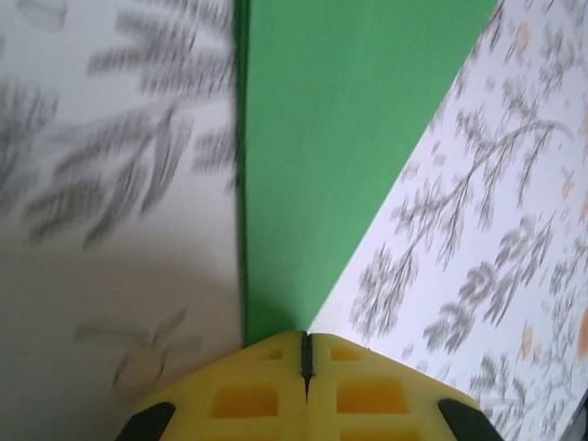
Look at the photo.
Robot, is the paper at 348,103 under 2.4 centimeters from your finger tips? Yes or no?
No
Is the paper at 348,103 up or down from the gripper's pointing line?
Up
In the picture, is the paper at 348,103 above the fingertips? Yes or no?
Yes
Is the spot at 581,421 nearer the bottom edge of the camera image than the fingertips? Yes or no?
Yes
